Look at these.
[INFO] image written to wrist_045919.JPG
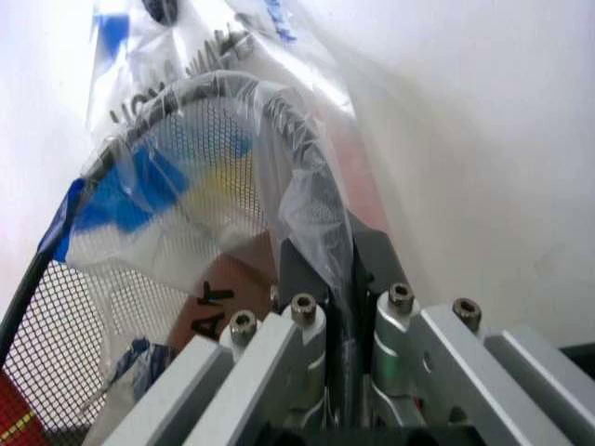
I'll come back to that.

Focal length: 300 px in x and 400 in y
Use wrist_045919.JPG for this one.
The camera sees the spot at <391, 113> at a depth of 34.5 centimetres.
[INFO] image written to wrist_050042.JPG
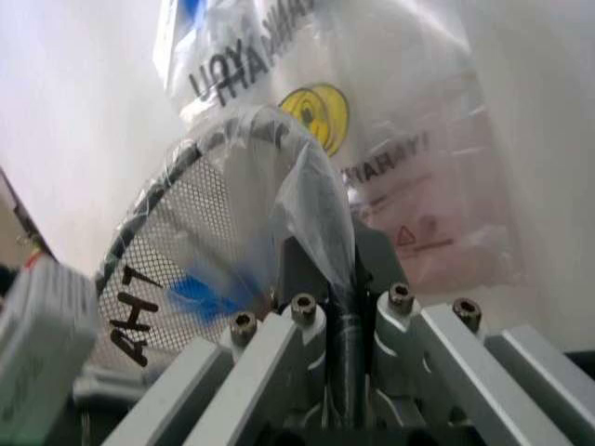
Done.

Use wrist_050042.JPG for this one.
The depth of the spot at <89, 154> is 57.9 centimetres.
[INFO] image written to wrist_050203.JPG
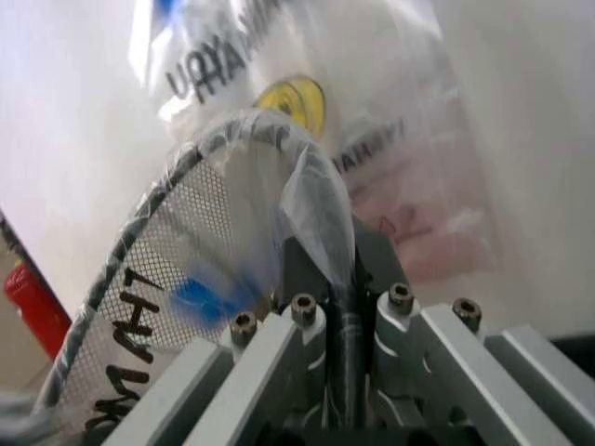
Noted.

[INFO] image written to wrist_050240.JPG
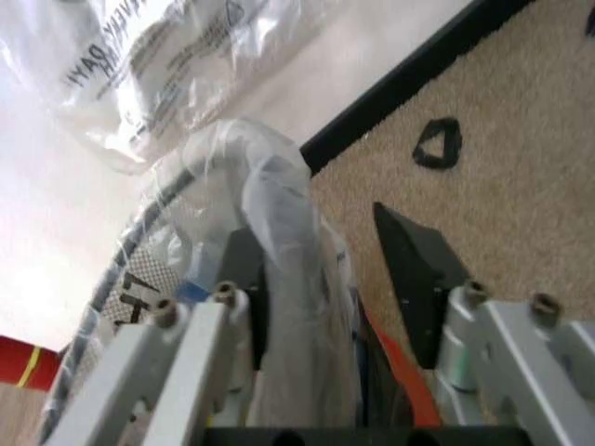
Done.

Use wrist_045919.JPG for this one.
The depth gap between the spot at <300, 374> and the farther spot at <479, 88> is 23.5 centimetres.
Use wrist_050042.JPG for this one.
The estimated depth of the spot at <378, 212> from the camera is 31.0 centimetres.
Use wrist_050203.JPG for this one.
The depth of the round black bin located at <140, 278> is 21.6 centimetres.
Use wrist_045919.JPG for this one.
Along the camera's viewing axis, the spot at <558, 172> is 32.5 centimetres out.
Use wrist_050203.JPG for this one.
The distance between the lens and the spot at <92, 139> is 52.5 centimetres.
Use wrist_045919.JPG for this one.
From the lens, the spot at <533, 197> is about 33.8 centimetres away.
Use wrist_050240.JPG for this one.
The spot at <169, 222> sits 22.1 centimetres from the camera.
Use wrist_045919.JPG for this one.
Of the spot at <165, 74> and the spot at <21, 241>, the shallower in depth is the spot at <165, 74>.
